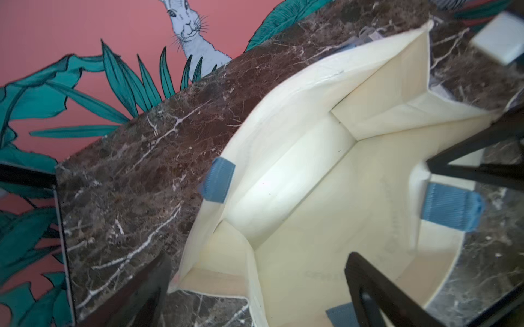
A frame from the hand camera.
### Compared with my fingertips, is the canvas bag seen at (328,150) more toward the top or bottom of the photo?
Top

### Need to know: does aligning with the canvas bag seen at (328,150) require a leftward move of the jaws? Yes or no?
No

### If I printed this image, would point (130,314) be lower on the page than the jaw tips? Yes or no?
Yes

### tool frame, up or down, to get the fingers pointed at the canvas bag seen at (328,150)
Down

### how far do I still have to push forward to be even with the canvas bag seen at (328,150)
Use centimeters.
23.2 cm

